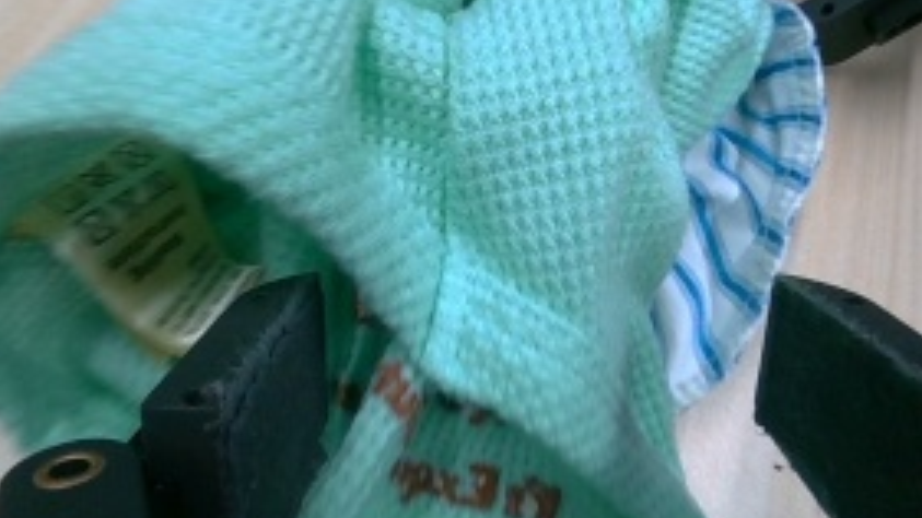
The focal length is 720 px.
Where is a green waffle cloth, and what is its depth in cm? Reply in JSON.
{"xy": [510, 181], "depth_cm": 9.7}
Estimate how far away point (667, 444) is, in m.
0.12
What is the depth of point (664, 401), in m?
0.12
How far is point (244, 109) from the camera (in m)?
0.08
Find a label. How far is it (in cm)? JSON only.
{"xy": [142, 237], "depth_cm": 10.7}
